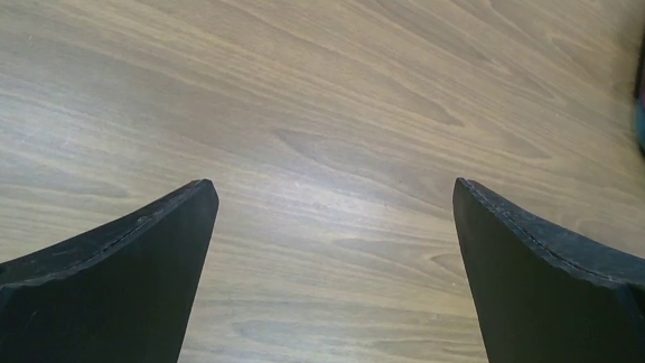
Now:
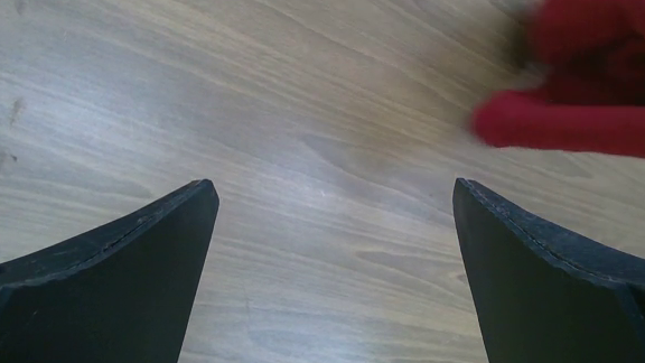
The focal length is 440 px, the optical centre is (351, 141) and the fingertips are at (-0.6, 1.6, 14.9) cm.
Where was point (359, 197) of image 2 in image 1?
[332, 187]
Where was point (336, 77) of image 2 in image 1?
[304, 72]
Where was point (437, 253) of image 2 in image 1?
[410, 237]
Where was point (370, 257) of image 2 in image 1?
[346, 244]
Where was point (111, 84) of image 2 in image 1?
[80, 87]
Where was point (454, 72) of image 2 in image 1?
[415, 63]
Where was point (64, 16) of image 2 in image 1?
[28, 20]
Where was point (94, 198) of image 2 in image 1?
[69, 200]
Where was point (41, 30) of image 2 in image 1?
[5, 35]
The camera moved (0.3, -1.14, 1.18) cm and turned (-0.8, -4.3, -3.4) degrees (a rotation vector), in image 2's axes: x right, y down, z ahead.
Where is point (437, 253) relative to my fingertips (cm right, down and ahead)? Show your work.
Same point in image 1: (410, 237)
Lens distortion: small
With the camera's turn undone = (410, 237) rotated by (0.8, 4.3, 3.4) degrees = (438, 236)
Disparity in y = 236 - 253 = -17 px
Pixels from centre = 236 - 141 = 95 px
Depth = (focal length * move down - pixels from centre * move ahead) / disparity = (440 * (-1.14) - 95 * 1.18) / (-17) = (-501.6 - 112.1) / (-17) = -613.7 / (-17) = 36.1 cm
Right of the camera = (x - centre x) * depth / focal length = (437 - 351) * 36.1 / 440 = 7.1 cm
Down from the camera = (y - centre y) * depth / focal length = (253 - 141) * 36.1 / 440 = 9.2 cm
Offset = (right, down, depth) - fingertips = (7.1, 9.2, 36.1) - (-0.6, 1.6, 14.9) = (7.7, 7.6, 21.2) cm
Between the fingers? no
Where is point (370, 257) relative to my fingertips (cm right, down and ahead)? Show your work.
Same point in image 1: (346, 244)
Lens distortion: small
With the camera's turn undone = (346, 244) rotated by (0.8, 4.3, 3.4) degrees = (373, 238)
Disparity in y = 238 - 257 = -19 px
Pixels from centre = 238 - 141 = 97 px
Depth = (focal length * move down - pixels from centre * move ahead) / disparity = (440 * (-1.14) - 97 * 1.18) / (-19) = (-501.6 - 114.46) / (-19) = -616.06 / (-19) = 32.4 cm
Right of the camera = (x - centre x) * depth / focal length = (370 - 351) * 32.4 / 440 = 1.4 cm
Down from the camera = (y - centre y) * depth / focal length = (257 - 141) * 32.4 / 440 = 8.5 cm
Offset = (right, down, depth) - fingertips = (1.4, 8.5, 32.4) - (-0.6, 1.6, 14.9) = (2.0, 6.9, 17.5) cm
Between the fingers? no
